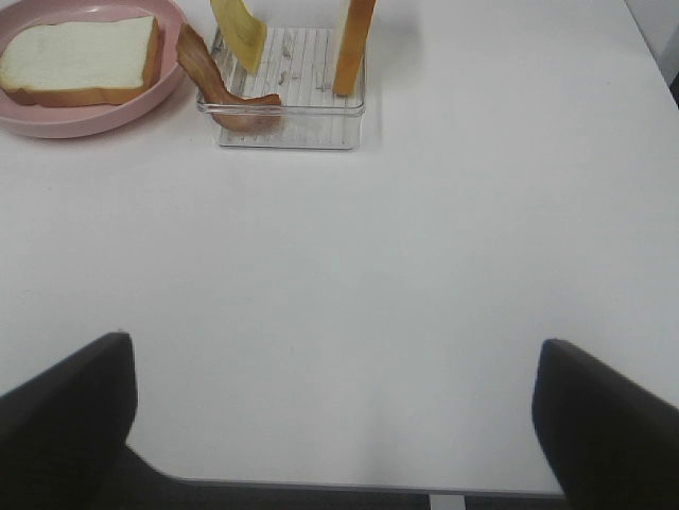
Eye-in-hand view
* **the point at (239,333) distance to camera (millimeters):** 353
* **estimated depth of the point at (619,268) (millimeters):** 378
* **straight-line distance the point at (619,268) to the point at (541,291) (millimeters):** 61
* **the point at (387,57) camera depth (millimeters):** 515
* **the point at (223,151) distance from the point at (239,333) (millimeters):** 168
